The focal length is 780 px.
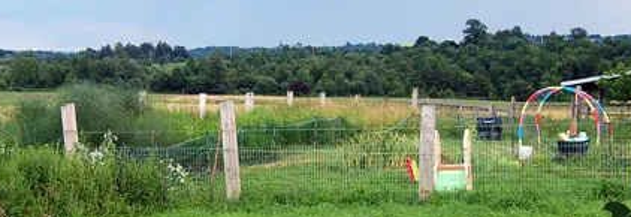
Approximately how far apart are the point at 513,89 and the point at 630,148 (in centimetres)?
4008

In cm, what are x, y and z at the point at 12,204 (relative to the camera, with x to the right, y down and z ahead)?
(-326, 103, 830)

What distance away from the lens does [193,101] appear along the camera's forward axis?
3406 centimetres

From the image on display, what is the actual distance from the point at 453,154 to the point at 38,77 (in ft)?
150

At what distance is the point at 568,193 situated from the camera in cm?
982

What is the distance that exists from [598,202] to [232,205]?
437 cm

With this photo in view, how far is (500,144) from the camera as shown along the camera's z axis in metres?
14.2

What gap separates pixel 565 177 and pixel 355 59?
55.5 m

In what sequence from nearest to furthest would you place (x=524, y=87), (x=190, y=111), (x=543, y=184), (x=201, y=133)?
1. (x=543, y=184)
2. (x=201, y=133)
3. (x=190, y=111)
4. (x=524, y=87)

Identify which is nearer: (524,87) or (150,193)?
(150,193)

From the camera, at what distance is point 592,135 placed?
21336mm

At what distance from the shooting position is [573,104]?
2624 centimetres

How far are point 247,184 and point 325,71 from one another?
158 ft

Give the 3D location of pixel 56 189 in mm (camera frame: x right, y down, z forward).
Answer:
(-2884, 897, 8589)

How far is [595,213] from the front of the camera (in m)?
8.79

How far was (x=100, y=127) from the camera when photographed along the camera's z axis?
15.0 meters

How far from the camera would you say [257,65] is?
63219mm

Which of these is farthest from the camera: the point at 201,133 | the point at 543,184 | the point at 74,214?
the point at 201,133

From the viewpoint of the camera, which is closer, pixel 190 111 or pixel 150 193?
pixel 150 193

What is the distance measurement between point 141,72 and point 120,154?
47.1m

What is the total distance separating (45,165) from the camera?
8768 mm

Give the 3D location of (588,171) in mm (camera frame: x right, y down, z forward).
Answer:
(3838, 883, 11130)
